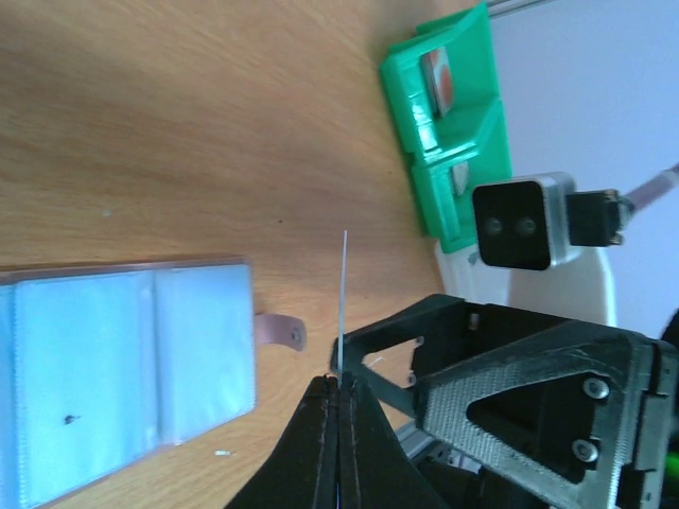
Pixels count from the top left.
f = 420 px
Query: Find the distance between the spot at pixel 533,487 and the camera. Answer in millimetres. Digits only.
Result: 133
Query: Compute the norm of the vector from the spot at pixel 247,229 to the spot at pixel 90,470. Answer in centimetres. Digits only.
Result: 16
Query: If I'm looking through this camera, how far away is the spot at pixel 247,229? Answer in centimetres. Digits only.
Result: 28
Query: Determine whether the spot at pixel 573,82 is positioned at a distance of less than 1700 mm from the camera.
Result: Yes.
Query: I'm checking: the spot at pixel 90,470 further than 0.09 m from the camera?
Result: Yes.
